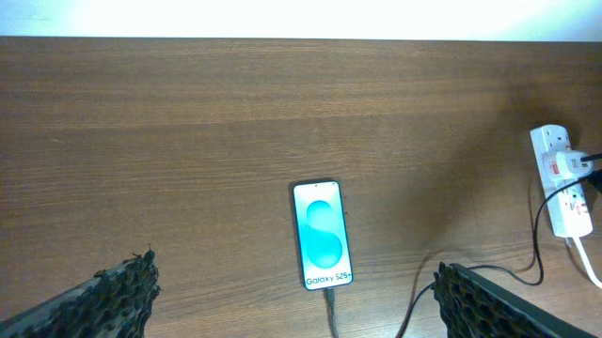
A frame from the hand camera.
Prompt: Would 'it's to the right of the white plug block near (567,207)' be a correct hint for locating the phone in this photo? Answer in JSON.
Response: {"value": "no"}

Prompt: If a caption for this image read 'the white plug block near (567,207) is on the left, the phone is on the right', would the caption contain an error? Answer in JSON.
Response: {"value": "yes"}

